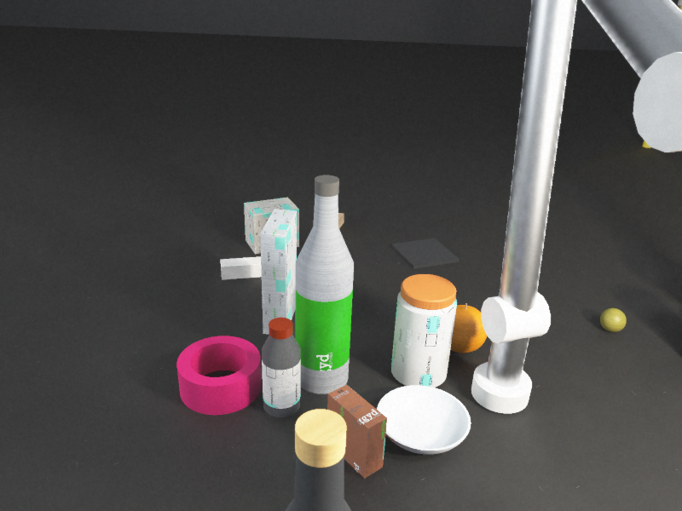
what depth is the bowl located at (424, 419) at
Answer in cm.
78.4
What depth would a depth sensor at the camera report for the bottle located at (280, 370) (cm)?
74.9
quick check: pixel (479, 142) or pixel (222, 292) closer to cam?
pixel (222, 292)
What's the z-distance of the box located at (279, 266) from the camera (cm)?
89.1
